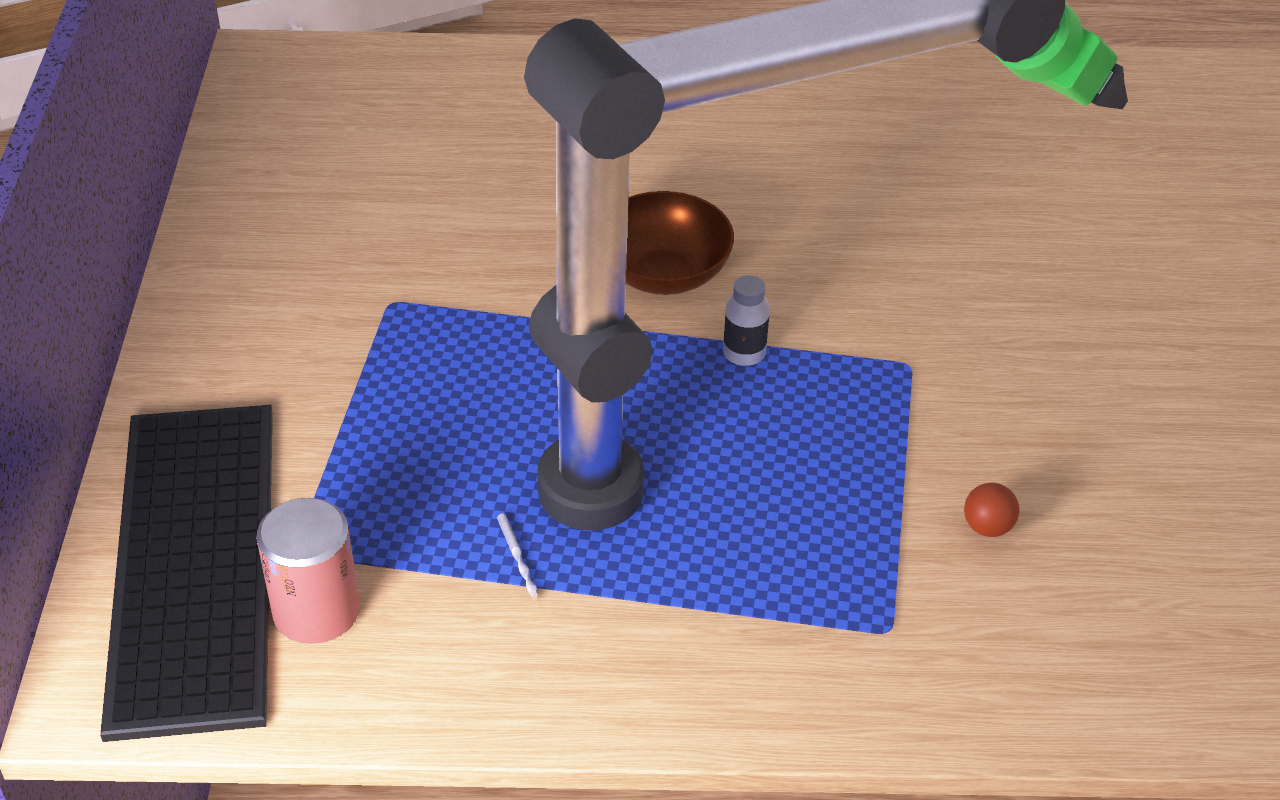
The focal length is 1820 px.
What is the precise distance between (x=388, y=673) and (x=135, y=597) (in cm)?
22.9

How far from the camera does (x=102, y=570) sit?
1.585 m

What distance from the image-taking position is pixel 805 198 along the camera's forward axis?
1962 mm

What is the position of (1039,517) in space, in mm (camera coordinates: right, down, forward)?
(362, 107, 1646)

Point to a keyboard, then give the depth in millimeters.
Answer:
(191, 577), 1563 millimeters

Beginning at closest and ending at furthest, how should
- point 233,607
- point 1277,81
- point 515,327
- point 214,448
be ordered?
point 233,607 → point 214,448 → point 515,327 → point 1277,81

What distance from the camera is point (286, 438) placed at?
66.90 inches

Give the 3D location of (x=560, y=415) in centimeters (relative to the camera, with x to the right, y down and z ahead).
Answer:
(-6.9, 1.3, 156.9)

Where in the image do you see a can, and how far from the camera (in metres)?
(309, 570), 1.460 metres

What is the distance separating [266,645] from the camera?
151.7cm

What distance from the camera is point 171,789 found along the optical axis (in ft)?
6.591

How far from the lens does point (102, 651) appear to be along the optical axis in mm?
1524

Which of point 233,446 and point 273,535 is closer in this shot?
point 273,535

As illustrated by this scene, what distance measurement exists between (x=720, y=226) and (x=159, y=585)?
677mm

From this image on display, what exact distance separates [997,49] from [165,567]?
2.706 ft

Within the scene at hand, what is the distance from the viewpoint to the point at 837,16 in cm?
139.9

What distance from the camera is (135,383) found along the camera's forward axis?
1.747 metres

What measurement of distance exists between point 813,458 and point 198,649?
1.900 feet

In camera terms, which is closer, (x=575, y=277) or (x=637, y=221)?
(x=575, y=277)
